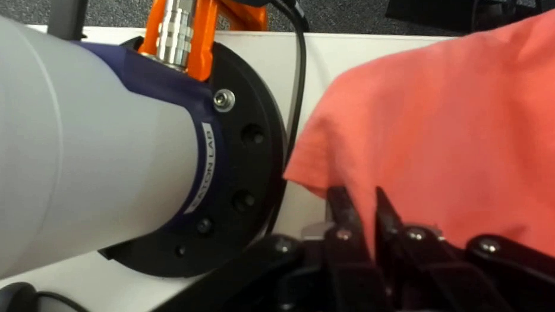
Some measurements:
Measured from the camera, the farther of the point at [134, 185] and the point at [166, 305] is the point at [134, 185].
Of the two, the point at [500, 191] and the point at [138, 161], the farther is the point at [500, 191].
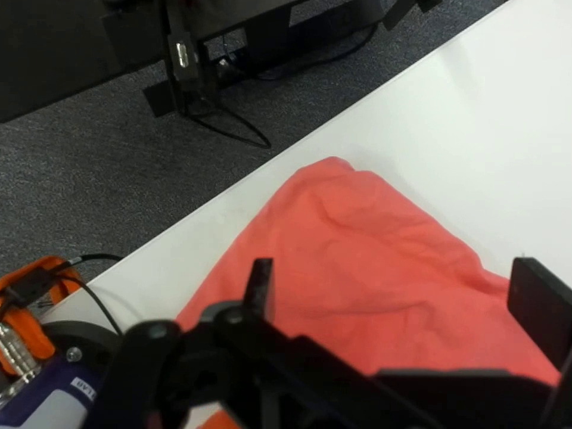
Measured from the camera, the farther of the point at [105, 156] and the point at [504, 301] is the point at [105, 156].
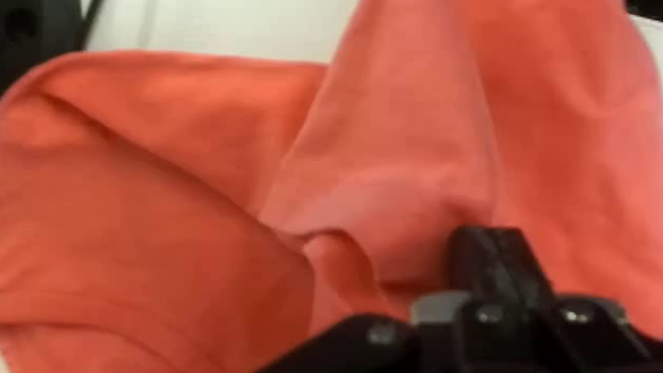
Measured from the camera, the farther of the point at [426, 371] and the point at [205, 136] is the point at [205, 136].
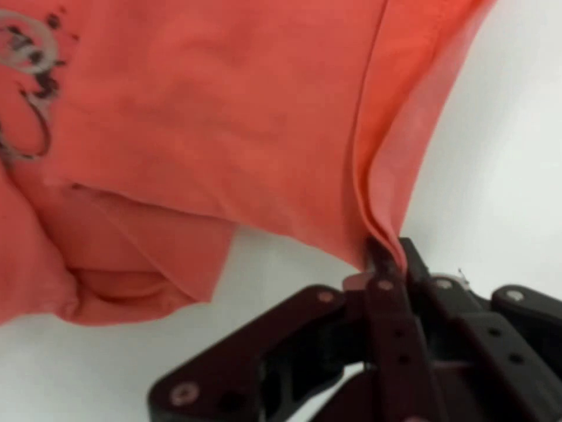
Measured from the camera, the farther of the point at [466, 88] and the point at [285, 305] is the point at [466, 88].
